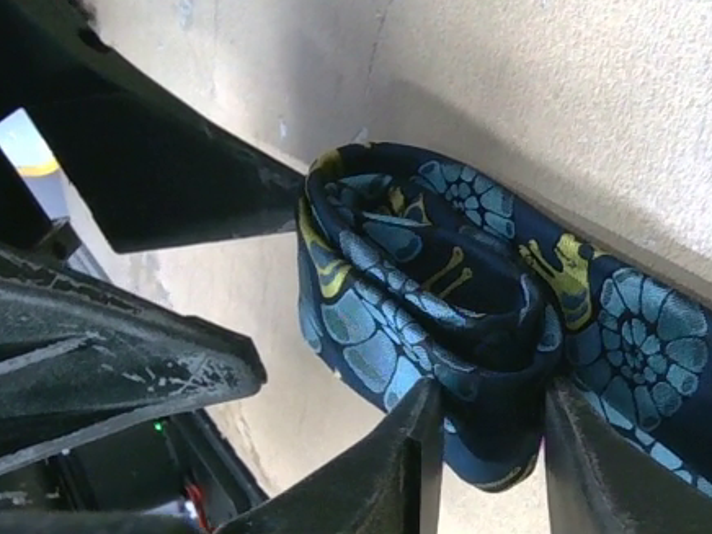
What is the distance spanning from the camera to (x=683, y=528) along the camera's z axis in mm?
66

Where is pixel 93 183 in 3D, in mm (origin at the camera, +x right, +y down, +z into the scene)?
(-76, -24, 233)

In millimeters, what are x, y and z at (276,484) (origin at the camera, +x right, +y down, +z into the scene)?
(-41, 117, 389)

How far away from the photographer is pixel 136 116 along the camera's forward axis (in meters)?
0.21

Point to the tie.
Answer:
(645, 356)

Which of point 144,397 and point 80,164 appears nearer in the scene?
point 144,397

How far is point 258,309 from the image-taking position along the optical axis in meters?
0.34

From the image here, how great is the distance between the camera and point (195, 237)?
0.24 metres

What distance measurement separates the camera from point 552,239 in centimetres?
14.9

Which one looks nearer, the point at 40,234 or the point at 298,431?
the point at 40,234

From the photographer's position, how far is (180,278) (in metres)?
0.44

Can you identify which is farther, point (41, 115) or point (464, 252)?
point (41, 115)

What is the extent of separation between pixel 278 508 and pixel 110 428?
102 millimetres

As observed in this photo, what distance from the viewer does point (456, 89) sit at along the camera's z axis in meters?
0.18

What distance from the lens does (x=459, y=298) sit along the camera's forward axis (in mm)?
156

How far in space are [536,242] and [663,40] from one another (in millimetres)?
49

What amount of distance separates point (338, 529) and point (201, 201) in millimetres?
168

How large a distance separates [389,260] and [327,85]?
0.295 feet
